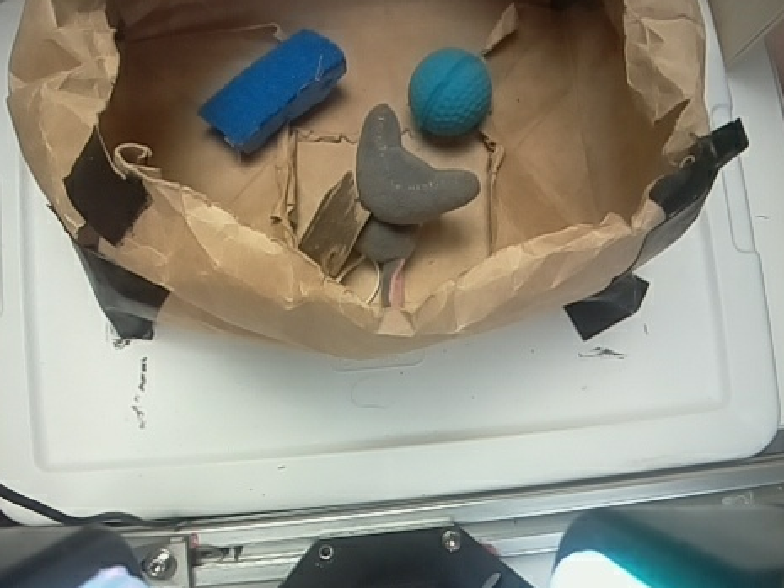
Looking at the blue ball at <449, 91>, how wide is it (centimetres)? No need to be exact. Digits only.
4
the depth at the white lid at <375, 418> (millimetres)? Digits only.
279
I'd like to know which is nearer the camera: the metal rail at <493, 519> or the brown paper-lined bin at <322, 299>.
brown paper-lined bin
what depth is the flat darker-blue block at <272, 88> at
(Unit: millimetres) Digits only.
263
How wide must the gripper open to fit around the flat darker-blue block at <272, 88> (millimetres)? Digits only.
34
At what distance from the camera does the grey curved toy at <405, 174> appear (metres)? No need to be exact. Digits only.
0.25
